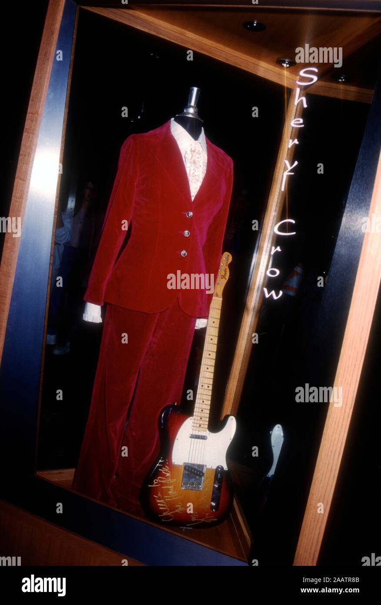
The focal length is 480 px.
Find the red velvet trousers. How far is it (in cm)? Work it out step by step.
Position in the image: (134, 394)
Endpoints: (103, 502), (172, 304)
Span in pixels = sqrt((172 - 103)^2 + (502 - 304)^2) = 210 px
True span ≈ 78.8 cm
Distance from the camera = focal length * true span / span in pixels = 480 * 78.8 / 210 = 180.1 cm
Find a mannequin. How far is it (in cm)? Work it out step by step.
Position in the image: (142, 297)
Endpoints: (108, 502), (193, 88)
Span in pixels = sqrt((193 - 108)^2 + (502 - 88)^2) = 423 px
True span ≈ 153.2 cm
Distance from the camera = focal length * true span / span in pixels = 480 * 153.2 / 423 = 173.8 cm
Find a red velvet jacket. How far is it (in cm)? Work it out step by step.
Position in the image: (161, 226)
Endpoints: (137, 310), (170, 123)
Span in pixels = sqrt((170 - 137)^2 + (310 - 123)^2) = 190 px
True span ≈ 66.8 cm
Distance from the camera = focal length * true span / span in pixels = 480 * 66.8 / 190 = 168.8 cm
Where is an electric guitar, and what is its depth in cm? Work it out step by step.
Position in the image: (193, 448)
Endpoints: (181, 526), (225, 252)
Span in pixels = sqrt((225 - 181)^2 + (526 - 252)^2) = 278 px
True span ≈ 99.3 cm
Distance from the camera = focal length * true span / span in pixels = 480 * 99.3 / 278 = 171.5 cm
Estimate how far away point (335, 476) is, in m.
1.293
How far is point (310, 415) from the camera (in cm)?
135.7
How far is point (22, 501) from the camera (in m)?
1.671
